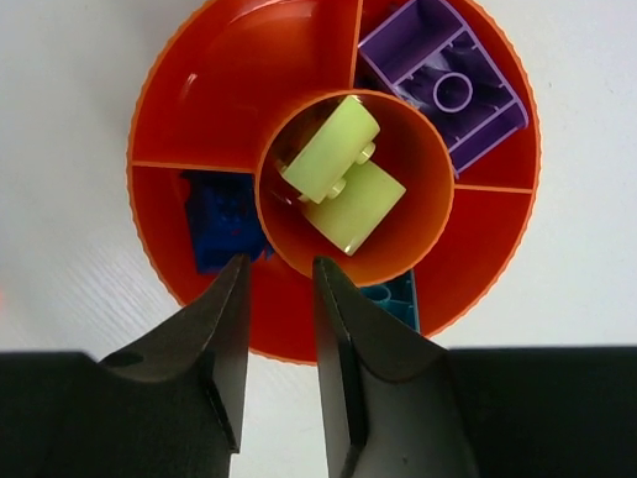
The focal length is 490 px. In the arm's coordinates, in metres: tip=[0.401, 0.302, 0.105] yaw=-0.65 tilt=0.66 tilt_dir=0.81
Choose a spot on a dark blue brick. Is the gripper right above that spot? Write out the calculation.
Dark blue brick: at (216, 220)
Where the gripper would land: (280, 263)
Offset right in the picture ≈ -0.024 m
Offset up in the picture ≈ -0.002 m
Picture right, in the arm's axes = (cos(yaw), sin(yaw)) = (cos(-0.65), sin(-0.65)) = (0.796, -0.605)
Picture up, in the arm's axes = (-sin(yaw), cos(yaw)) = (0.605, 0.796)
Move = offset right × picture right + offset up × picture up = -0.024 × (0.796, -0.605) + (-0.002) × (0.605, 0.796) = (-0.020, 0.013) m
Target = tip + move = (0.401, 0.302) + (-0.020, 0.013) = (0.381, 0.315) m
Distance to move = √((-0.020)² + 0.013²) = 0.024 m
Lined up (within 0.02 m)? 0.024 ≥ 0.02, so no
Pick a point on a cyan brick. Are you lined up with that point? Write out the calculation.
Cyan brick: at (393, 294)
Where the gripper would land: (280, 263)
Offset right in the picture ≈ 0.044 m
Offset up in the picture ≈ -0.023 m
Picture right, in the arm's axes = (cos(yaw), sin(yaw)) = (cos(-0.65), sin(-0.65)) = (0.796, -0.605)
Picture up, in the arm's axes = (-sin(yaw), cos(yaw)) = (0.605, 0.796)
Move = offset right × picture right + offset up × picture up = 0.044 × (0.796, -0.605) + (-0.023) × (0.605, 0.796) = (0.021, -0.045) m
Target = tip + move = (0.401, 0.302) + (0.021, -0.045) = (0.422, 0.257) m
Distance to move = √(0.021² + (-0.045)²) = 0.050 m
Lined up (within 0.02 m)? 0.050 ≥ 0.02, so no
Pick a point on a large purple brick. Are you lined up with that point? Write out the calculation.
Large purple brick: at (445, 82)
Where the gripper would land: (280, 263)
Offset right in the picture ≈ 0.058 m
Offset up in the picture ≈ 0.056 m
Picture right, in the arm's axes = (cos(yaw), sin(yaw)) = (cos(-0.65), sin(-0.65)) = (0.796, -0.605)
Picture up, in the arm's axes = (-sin(yaw), cos(yaw)) = (0.605, 0.796)
Move = offset right × picture right + offset up × picture up = 0.058 × (0.796, -0.605) + 0.056 × (0.605, 0.796) = (0.080, 0.009) m
Target = tip + move = (0.401, 0.302) + (0.080, 0.009) = (0.481, 0.311) m
Distance to move = √(0.080² + 0.009²) = 0.081 m
Lined up (within 0.02 m)? 0.081 ≥ 0.02, so no
